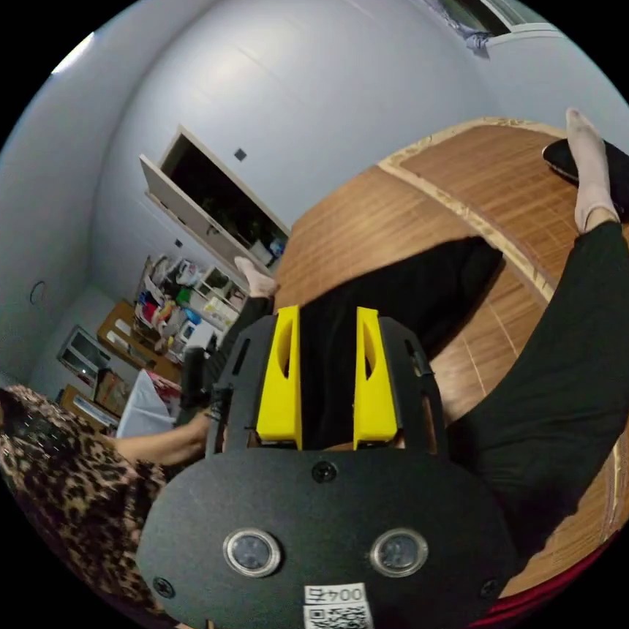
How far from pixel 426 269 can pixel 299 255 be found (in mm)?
788

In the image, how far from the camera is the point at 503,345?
0.212 m

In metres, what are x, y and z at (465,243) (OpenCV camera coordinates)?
(0.272, -0.131, 0.294)

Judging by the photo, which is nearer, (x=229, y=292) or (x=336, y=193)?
(x=336, y=193)

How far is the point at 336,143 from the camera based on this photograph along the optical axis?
1.592 metres

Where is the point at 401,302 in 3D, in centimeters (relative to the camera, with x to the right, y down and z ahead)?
(14.4, -2.1, 32.0)

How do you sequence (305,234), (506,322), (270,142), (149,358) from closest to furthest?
1. (506,322)
2. (305,234)
3. (270,142)
4. (149,358)

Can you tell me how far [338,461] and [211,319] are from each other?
3.179 metres

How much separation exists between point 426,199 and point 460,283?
18.52 inches

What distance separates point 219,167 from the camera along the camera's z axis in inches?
73.18

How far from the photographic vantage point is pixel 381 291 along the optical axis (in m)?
0.368

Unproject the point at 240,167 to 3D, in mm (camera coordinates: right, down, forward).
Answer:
(-846, -1631, 1861)

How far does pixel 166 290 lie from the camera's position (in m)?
2.675

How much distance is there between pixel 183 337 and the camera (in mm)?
2569

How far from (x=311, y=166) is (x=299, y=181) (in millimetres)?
212

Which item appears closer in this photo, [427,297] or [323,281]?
[427,297]

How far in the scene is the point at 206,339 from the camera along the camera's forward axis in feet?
8.893

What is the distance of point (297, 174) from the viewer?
1887mm

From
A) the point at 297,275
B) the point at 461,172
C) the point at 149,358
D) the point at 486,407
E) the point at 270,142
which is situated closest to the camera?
the point at 486,407

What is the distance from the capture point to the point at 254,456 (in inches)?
1.85

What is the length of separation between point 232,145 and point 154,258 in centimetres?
243.4

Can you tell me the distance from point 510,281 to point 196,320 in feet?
10.585

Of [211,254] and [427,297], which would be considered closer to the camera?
[427,297]
